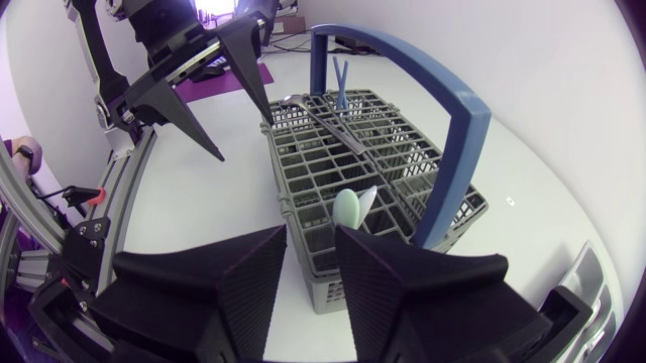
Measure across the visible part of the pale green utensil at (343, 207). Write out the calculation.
True size ≈ 1.5 cm
Endpoints: (333, 207), (360, 209)
Size in the image = √((360 − 333)² + (209 − 207)²) = 27 px
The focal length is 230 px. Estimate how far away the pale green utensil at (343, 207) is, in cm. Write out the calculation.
Depth = focal length × true size / size in the image = 230 × 1.5 / 27 = 12.8 cm
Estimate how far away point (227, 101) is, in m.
0.557
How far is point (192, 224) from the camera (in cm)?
27.6
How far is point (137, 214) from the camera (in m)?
0.284
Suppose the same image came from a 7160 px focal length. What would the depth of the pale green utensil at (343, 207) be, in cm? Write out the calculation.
Depth = focal length × true size / size in the image = 7160 × 1.5 / 27 = 397.8 cm
